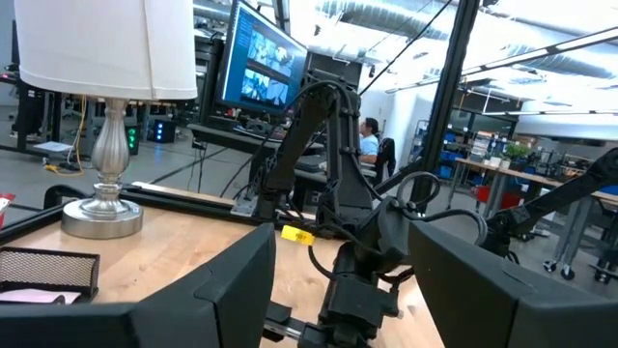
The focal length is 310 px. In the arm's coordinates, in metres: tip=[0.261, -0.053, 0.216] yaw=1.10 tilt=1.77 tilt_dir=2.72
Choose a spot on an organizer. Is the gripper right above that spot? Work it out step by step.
Organizer: at (43, 270)
Where the gripper would land: below the image
Error right in the image ≈ -0.295 m
Error up in the image ≈ 0.240 m
Image right, in the arm's axes = (cos(yaw), sin(yaw)) = (cos(1.10), sin(1.10)) = (0.454, 0.891)
Image up, in the arm's axes = (-sin(yaw), cos(yaw)) = (-0.891, 0.454)
Move = error right × image right + error up × image up = -0.295 × (0.454, 0.891) + 0.240 × (-0.891, 0.454) = (-0.348, -0.154) m
Target = tip + move = (0.261, -0.053) + (-0.348, -0.154) = (-0.087, -0.207) m
Length of the move = √((-0.348)² + (-0.154)²) = 0.381 m
Lined up (within 0.02 m)? 0.381 ≥ 0.02, so no
